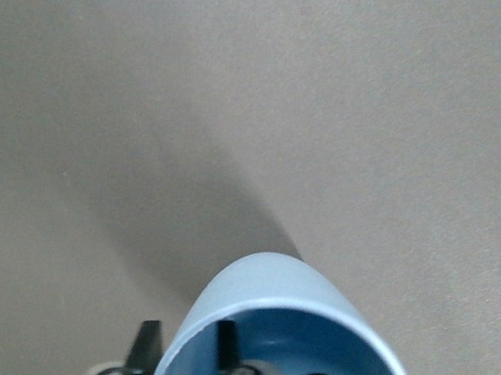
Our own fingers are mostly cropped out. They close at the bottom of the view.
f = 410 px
Input: aligned with the light-blue cup at (299, 325) within 4 centimetres?
Output: No
Input: Would moving the gripper 8 centimetres in its pointing direction leave it still before the light-blue cup at (299, 325)?
Output: No
